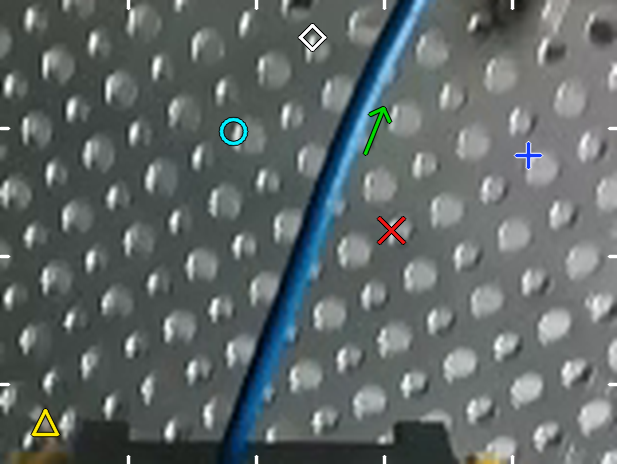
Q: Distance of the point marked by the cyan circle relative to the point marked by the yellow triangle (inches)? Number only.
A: 4.1
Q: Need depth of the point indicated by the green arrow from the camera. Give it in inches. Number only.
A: 13.2
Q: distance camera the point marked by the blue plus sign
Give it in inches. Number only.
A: 13.1
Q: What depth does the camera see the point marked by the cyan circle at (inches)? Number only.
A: 13.4
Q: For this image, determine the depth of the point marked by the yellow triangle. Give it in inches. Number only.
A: 13.8
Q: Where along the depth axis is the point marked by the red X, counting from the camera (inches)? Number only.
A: 13.3
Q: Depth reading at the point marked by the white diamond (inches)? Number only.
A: 13.3
